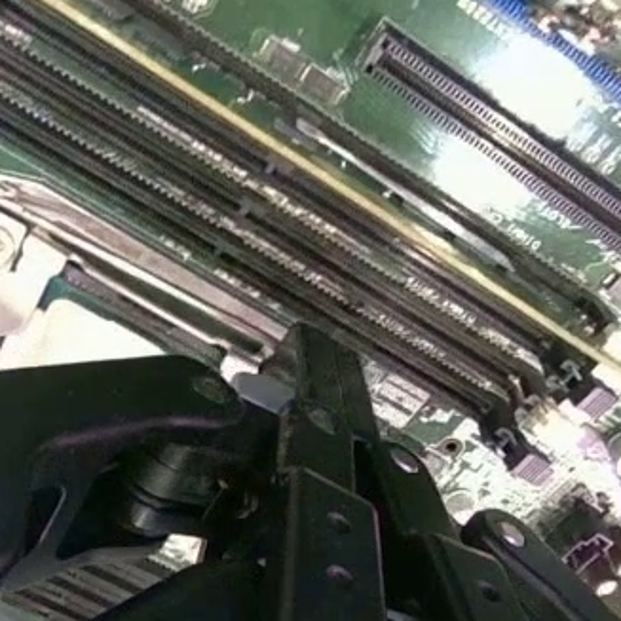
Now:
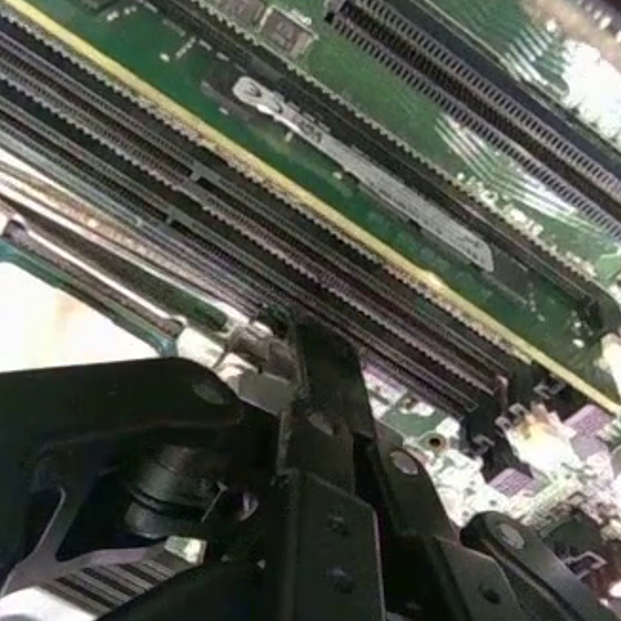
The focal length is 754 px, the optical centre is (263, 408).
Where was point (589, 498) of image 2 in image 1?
[590, 489]
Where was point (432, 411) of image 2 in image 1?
[449, 416]
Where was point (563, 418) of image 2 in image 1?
[575, 403]
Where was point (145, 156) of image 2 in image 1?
[198, 195]
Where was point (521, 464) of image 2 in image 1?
[539, 451]
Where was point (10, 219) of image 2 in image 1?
[68, 259]
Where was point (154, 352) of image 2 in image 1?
hidden
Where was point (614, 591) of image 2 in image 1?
out of view
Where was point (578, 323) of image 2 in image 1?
[583, 317]
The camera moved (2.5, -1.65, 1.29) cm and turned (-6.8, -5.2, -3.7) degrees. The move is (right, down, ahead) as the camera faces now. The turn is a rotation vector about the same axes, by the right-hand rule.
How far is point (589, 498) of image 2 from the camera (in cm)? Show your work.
In image 1: (590, 489)
Lens distortion: small
Corrected for the turn = (590, 489) rotated by (6.8, 5.2, 3.7) degrees = (669, 425)
Parallax in x = 669 - 589 = 80 px
Pixels from centre = 669 - 263 = 406 px
Depth = (focal length × move right - pixels from centre × move ahead) / parallax = (754 × 2.5 - 406 × 1.29) / 80 = (1885 - 523.74) / 80 = 1361.26 / 80 = 17.0 cm
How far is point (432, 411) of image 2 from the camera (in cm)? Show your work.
In image 1: (449, 416)
Lens distortion: small
Corrected for the turn = (449, 416) rotated by (6.8, 5.2, 3.7) degrees = (527, 340)
Parallax in x = 527 - 432 = 95 px
Pixels from centre = 527 - 263 = 264 px
Depth = (focal length × move right - pixels from centre × move ahead) / parallax = (754 × 2.5 - 264 × 1.29) / 95 = (1885 - 340.56) / 95 = 1544.44 / 95 = 16.3 cm
